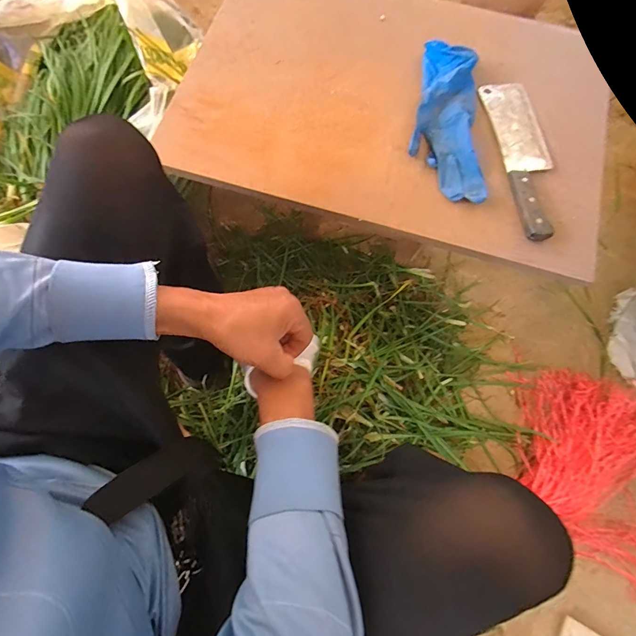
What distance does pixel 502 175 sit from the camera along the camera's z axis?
0.479 meters

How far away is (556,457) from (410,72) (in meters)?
0.685

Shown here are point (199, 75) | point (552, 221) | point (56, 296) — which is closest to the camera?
point (56, 296)

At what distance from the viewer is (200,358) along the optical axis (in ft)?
2.014

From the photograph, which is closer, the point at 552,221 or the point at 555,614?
the point at 552,221

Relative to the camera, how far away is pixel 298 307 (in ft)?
1.106

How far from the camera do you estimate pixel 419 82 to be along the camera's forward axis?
52.7 centimetres

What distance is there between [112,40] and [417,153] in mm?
531

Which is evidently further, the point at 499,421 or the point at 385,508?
the point at 499,421

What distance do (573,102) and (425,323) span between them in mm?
405

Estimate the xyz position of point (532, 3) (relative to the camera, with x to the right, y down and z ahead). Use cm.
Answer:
(37.5, -55.1, 63.5)

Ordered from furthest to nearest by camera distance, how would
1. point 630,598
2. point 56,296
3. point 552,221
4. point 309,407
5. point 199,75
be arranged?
point 630,598
point 199,75
point 552,221
point 309,407
point 56,296

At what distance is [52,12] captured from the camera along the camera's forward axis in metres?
0.603

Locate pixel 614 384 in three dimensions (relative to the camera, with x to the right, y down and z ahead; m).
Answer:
(0.559, 0.125, 0.694)

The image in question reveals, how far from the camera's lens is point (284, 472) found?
28.2 cm

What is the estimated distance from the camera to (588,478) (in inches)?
25.62

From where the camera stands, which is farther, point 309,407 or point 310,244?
point 310,244

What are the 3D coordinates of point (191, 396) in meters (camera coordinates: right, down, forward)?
(-0.242, 0.151, 0.695)

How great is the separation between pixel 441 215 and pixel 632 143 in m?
0.775

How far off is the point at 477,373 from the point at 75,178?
2.324ft

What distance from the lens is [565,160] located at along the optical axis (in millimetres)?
498

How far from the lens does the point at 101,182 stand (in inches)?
13.07

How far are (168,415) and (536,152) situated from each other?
0.566 m
